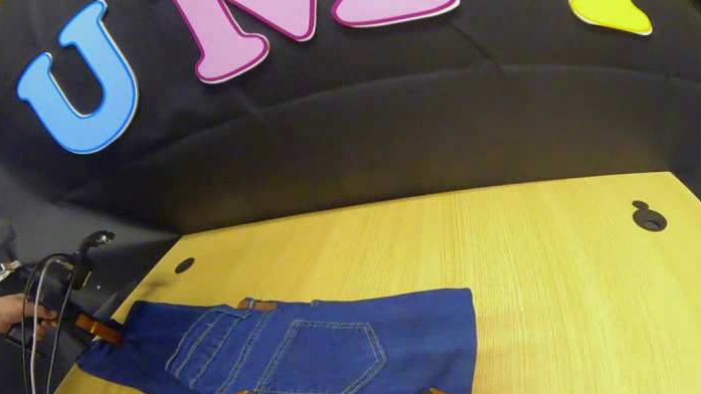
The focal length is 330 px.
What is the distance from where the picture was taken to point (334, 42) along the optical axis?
0.380 metres

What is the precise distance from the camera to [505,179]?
48.4 cm

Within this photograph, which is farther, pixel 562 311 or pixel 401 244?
pixel 401 244

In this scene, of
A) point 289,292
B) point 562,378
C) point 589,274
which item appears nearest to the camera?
point 562,378

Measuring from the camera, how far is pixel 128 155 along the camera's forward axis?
19.96 inches

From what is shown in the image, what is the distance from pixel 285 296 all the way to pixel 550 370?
356mm

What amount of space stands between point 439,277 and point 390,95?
0.277 meters

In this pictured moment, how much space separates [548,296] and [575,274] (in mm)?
53

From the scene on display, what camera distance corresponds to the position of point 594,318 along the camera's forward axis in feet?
0.781

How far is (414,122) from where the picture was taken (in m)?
0.446

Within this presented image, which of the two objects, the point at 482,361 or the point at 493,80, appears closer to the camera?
the point at 482,361

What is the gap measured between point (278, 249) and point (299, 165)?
0.169 m

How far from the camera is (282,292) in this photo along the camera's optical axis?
43.9 centimetres

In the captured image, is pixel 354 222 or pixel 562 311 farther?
pixel 354 222

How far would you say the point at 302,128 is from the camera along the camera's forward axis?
47.7 centimetres

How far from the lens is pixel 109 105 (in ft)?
1.428

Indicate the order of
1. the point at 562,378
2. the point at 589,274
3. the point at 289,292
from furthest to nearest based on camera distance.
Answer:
the point at 289,292, the point at 589,274, the point at 562,378

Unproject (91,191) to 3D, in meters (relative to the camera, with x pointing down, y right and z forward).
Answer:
(-0.049, -0.571, 0.554)

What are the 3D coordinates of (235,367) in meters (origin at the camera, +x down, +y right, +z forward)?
(0.215, -0.130, 0.302)

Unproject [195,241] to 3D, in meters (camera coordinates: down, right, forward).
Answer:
(0.106, -0.356, 0.678)

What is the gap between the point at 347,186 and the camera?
548 millimetres

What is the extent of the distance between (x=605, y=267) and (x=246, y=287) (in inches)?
20.33

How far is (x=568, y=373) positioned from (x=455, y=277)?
0.189 meters
